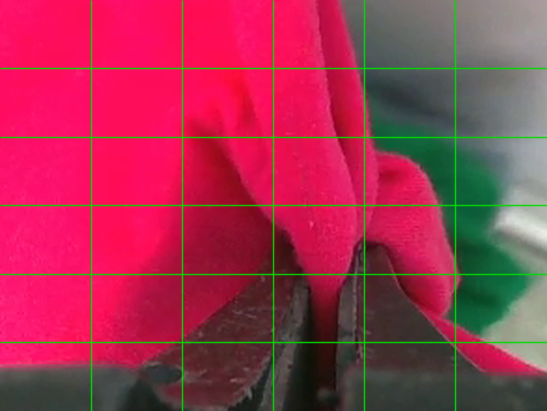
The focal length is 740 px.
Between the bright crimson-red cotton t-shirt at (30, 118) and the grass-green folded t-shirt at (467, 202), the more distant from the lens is the grass-green folded t-shirt.
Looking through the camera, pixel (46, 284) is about 0.168 m away.
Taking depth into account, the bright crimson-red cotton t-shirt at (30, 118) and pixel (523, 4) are 0.119 m apart.
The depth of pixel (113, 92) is 0.166 m.
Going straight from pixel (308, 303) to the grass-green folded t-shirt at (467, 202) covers 0.150 m.
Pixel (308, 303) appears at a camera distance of 0.105 m.
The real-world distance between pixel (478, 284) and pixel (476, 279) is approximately 0.002 m.
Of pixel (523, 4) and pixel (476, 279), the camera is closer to pixel (523, 4).
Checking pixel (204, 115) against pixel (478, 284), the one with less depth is pixel (204, 115).
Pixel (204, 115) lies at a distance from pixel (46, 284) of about 0.052 m.
